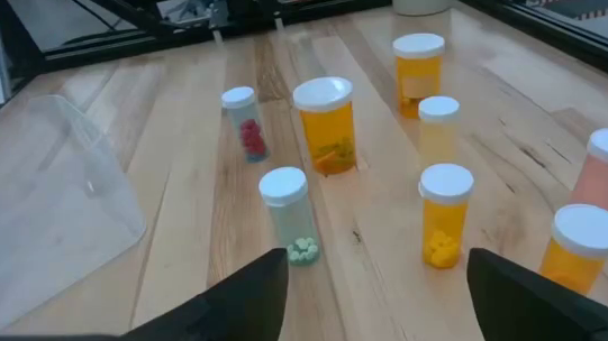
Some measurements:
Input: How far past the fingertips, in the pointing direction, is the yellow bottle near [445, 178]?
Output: Roughly 8.5 cm
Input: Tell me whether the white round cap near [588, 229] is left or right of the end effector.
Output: Right
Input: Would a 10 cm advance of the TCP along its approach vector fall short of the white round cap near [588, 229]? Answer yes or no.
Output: No
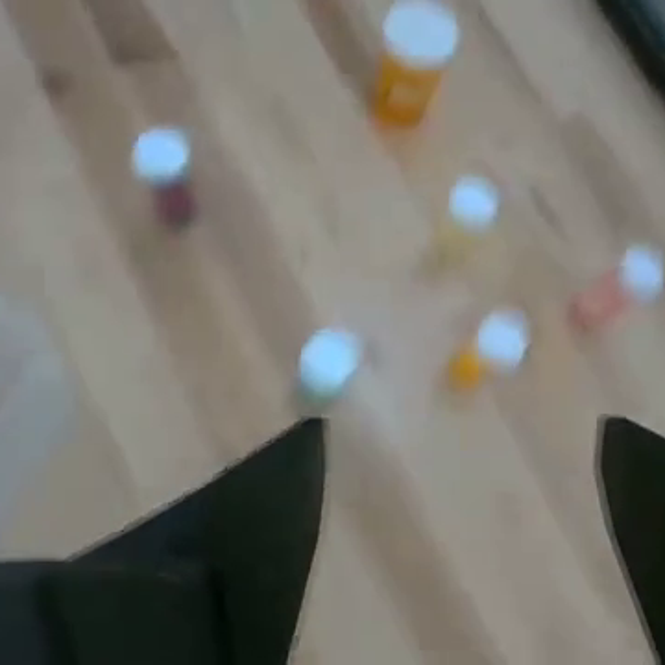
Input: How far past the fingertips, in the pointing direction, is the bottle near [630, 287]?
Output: Roughly 22.8 cm
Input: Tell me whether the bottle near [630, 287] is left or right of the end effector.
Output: Right
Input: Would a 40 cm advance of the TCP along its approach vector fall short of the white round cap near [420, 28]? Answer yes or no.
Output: No
